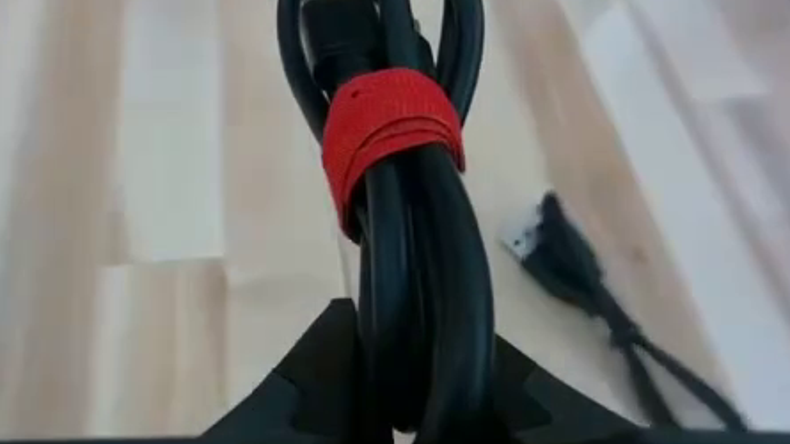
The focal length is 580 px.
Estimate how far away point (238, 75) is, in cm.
25.5
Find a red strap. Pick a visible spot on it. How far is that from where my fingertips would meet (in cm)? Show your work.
Where the fingertips would meet: at (382, 324), depth ≈ 11.0 cm
Red strap: at (389, 130), depth ≈ 8.7 cm
Forward = object depth - fingertip depth = 8.7 - 11.0 = -2.3 cm
Right of the fingertips ≈ -0.1 cm
Down from the fingertips ≈ -3.3 cm
Straight-line distance = √(forward² + right² + down²) = √((-2.3)² + (-0.1)² + (-3.3)²) = 4.0 cm
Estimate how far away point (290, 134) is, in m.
0.240
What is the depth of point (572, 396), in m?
0.067
